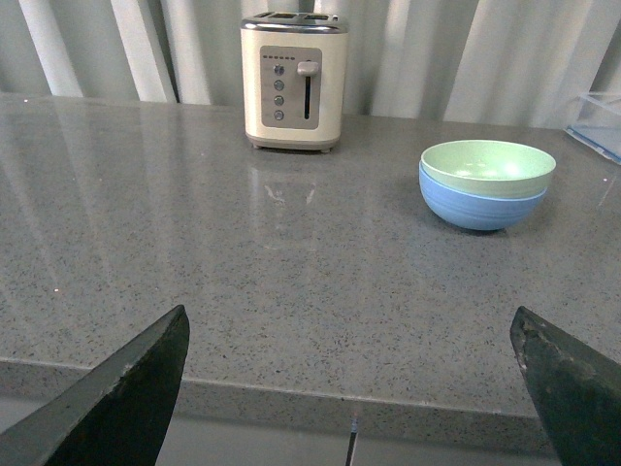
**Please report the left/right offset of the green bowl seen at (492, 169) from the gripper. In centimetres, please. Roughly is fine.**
From here, 21 centimetres to the right.

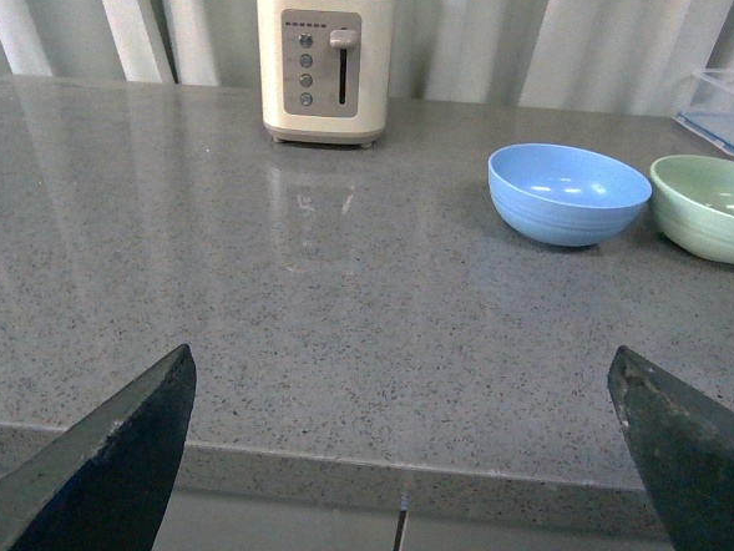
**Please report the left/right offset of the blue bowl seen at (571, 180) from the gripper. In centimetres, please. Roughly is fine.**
From here, 20 centimetres to the right.

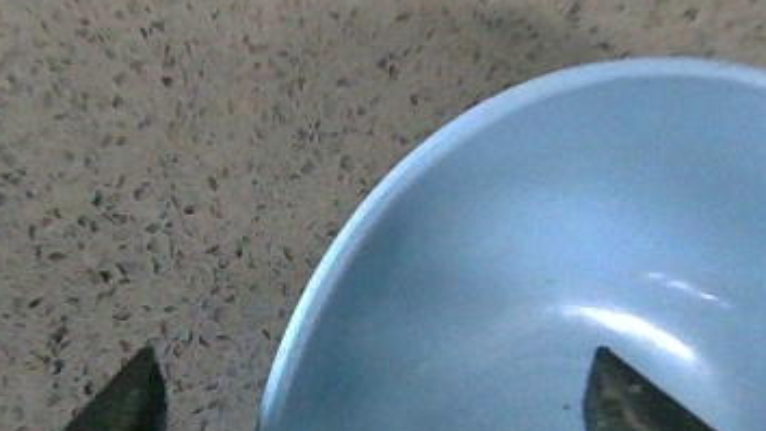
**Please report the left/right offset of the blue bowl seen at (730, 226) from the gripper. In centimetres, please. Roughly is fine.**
From here, 7 centimetres to the right.

